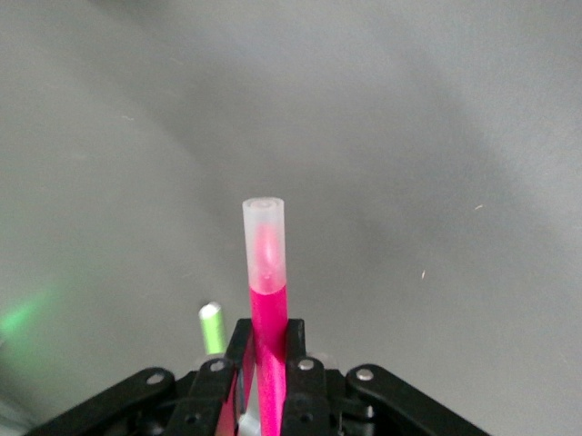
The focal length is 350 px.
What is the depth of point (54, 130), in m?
0.31
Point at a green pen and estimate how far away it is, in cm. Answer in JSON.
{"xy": [210, 327], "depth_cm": 38.6}
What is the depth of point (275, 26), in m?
0.23
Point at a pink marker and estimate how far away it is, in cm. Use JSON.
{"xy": [267, 291], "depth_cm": 14.4}
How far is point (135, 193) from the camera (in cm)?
32.7
